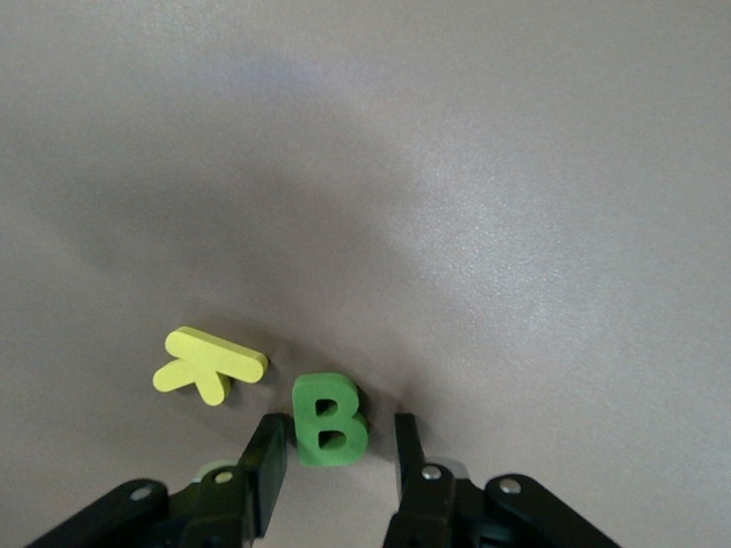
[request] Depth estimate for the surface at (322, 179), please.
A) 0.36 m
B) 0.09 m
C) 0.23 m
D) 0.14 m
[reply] D
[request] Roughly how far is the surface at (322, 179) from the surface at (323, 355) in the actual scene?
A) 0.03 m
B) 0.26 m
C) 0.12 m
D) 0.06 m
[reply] D
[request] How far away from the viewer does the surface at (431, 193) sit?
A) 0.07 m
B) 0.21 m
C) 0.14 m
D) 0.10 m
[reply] C
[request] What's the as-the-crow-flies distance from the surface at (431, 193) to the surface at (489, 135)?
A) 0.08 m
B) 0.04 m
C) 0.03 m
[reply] C
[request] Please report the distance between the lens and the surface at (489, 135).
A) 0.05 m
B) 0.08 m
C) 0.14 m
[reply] C
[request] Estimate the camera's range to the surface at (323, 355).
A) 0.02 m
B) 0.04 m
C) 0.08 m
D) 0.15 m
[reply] D
